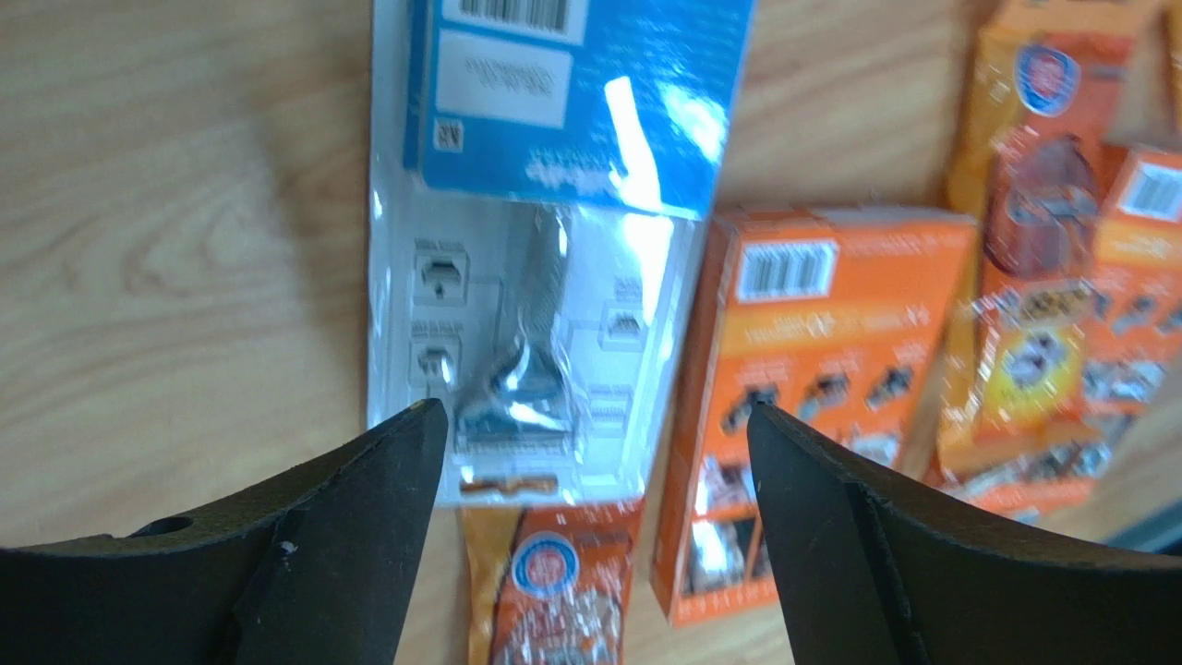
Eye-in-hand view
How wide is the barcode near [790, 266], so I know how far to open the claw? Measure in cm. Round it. 2 cm
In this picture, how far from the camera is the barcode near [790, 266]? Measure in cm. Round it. 19 cm
